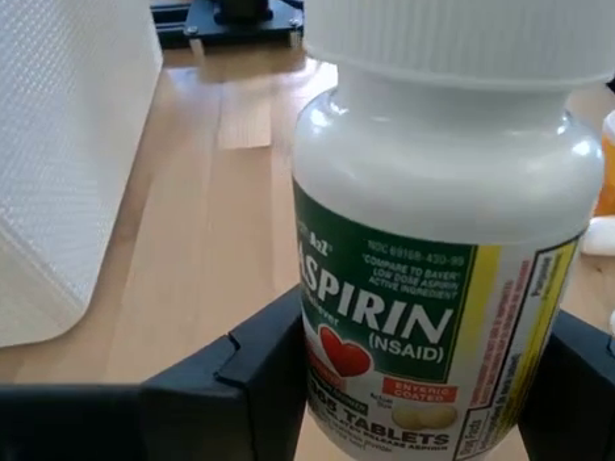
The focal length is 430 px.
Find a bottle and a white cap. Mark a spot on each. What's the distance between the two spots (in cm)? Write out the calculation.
Bottle: at (447, 160), depth ≈ 5.4 cm
White cap: at (473, 38), depth ≈ 4.7 cm
Offset in the image plane ≈ 1.3 cm
Depth offset = 5.4 - 4.7 = 0.7 cm
Distance = sqrt(offset in the image plane^2 + depth offset^2) = sqrt(1.3^2 + 0.7^2) = 1.5 cm
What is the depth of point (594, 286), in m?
0.267
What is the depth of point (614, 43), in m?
0.051
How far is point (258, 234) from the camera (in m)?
0.295
